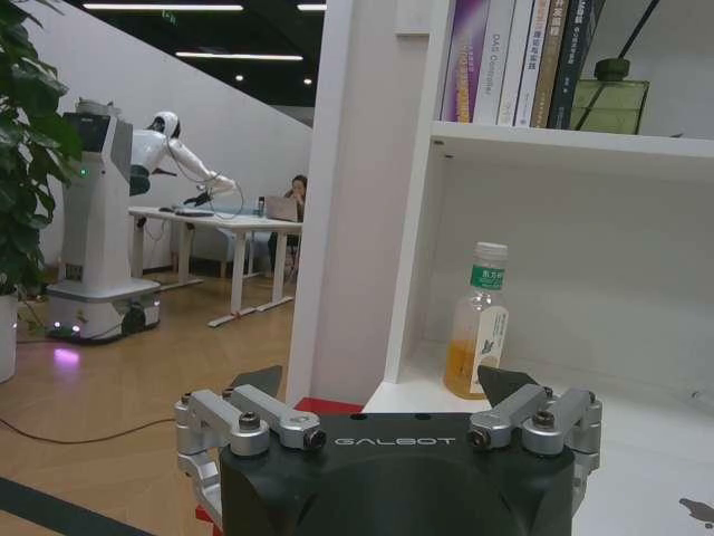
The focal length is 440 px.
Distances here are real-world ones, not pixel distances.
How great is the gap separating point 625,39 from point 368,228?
20.02 inches

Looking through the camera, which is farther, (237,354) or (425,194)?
(237,354)

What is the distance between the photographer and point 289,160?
20.878 feet

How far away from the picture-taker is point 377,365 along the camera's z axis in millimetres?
871

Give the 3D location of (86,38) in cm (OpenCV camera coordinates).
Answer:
(-218.4, -189.0, 349.2)

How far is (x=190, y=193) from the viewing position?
4656 mm

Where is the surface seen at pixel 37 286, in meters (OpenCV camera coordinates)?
(-1.513, 0.059, 2.048)

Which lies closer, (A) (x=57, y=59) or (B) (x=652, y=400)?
(B) (x=652, y=400)

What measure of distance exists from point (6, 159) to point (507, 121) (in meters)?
1.948

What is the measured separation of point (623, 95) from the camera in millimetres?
573

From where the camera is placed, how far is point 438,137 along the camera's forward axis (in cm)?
55.5

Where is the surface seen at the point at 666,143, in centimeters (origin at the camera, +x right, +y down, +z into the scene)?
(33.3, -14.1, 47.0)

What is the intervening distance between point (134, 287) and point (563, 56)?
9.066ft

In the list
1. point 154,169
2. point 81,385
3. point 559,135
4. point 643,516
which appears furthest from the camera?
point 154,169

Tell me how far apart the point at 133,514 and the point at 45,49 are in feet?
11.315

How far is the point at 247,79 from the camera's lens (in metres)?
6.181

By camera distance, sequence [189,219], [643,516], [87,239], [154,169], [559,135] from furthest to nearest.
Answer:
[189,219]
[154,169]
[87,239]
[559,135]
[643,516]

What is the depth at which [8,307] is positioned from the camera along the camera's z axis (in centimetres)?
193.8

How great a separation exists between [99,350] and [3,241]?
854 mm

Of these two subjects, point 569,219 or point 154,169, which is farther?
point 154,169

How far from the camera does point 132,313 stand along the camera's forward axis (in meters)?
2.683

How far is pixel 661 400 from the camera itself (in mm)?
651

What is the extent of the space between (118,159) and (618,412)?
2.655 metres
